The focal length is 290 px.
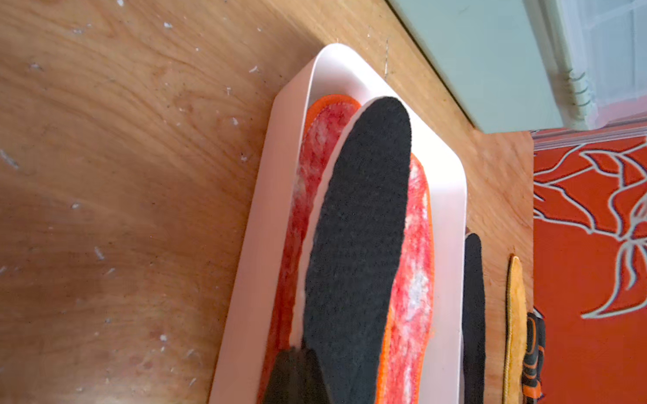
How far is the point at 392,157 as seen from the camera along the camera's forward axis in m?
0.131

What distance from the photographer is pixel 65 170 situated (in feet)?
0.307

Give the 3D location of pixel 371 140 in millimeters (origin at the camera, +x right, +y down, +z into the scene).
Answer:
(19, -24, 122)

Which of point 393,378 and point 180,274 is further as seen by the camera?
point 393,378

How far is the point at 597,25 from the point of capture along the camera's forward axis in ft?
0.771

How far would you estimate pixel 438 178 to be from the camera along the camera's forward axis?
0.255 meters

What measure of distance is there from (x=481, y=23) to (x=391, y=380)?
0.260 m

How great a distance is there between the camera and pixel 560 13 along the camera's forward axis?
0.712 ft

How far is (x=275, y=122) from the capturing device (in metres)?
0.151

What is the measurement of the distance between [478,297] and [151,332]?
359mm

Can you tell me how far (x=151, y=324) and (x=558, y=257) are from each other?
2.592ft

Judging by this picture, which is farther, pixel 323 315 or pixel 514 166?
pixel 514 166

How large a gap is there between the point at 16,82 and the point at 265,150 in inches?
3.82

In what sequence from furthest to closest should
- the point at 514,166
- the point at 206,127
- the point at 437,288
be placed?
the point at 514,166 > the point at 437,288 > the point at 206,127

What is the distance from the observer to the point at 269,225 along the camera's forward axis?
0.411 ft

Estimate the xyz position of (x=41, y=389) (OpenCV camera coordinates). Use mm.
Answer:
(-92, 58, 87)

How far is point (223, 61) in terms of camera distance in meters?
0.141

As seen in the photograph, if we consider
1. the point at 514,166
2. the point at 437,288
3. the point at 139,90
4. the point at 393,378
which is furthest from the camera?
the point at 514,166

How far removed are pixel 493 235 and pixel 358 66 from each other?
0.379m

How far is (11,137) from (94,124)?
2.4 centimetres

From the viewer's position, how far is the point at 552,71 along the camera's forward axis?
275 millimetres

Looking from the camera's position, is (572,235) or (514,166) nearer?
(514,166)

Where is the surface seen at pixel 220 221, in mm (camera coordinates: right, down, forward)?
(-50, 9, 136)
